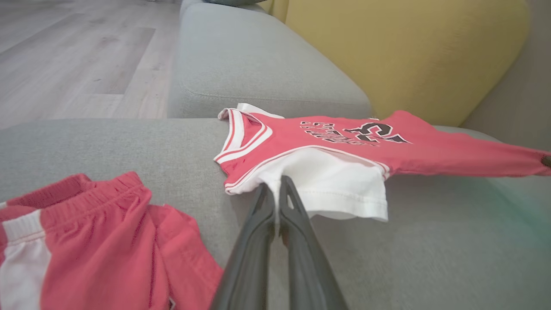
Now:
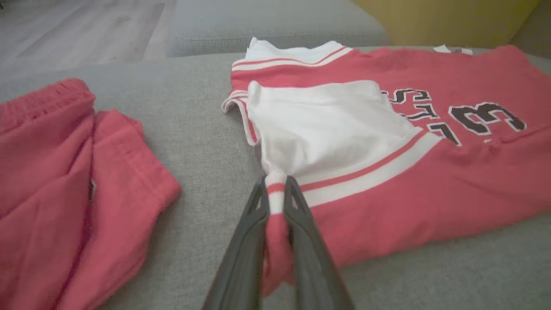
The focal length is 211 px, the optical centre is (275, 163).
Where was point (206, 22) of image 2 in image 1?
[216, 79]
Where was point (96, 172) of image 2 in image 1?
[173, 288]
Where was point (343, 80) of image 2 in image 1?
hidden
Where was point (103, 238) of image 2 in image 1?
out of view
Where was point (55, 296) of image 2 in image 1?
out of view
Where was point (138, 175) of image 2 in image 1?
[208, 287]
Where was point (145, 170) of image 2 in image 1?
[211, 279]
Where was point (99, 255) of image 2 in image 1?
out of view
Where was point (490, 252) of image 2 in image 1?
out of view
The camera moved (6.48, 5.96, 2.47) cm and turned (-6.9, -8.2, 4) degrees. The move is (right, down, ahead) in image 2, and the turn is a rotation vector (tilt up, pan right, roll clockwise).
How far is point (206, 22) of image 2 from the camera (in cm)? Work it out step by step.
In image 1: (216, 79)
Lens distortion: small
Corrected for the turn = (216, 79) rotated by (6.9, 8.2, -4) degrees = (239, 55)
Parallax in x = 239 - 206 = 33 px
Pixels from centre = 239 - 275 = -36 px
Depth = (focal length * move right - pixels from centre * move ahead) / parallax = (211 * 6.48 - (-36) * 2.47) / 33 = (1367.28 - (-88.92)) / 33 = 1456.2 / 33 = 44.1 cm
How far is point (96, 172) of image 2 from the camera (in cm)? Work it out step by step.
In image 1: (173, 288)
Lens distortion: small
Corrected for the turn = (173, 288) rotated by (6.9, 8.2, -4) degrees = (220, 255)
Parallax in x = 220 - 96 = 124 px
Pixels from centre = 220 - 275 = -55 px
Depth = (focal length * move right - pixels from centre * move ahead) / parallax = (211 * 6.48 - (-55) * 2.47) / 124 = (1367.28 - (-135.85)) / 124 = 1503.13 / 124 = 12.1 cm
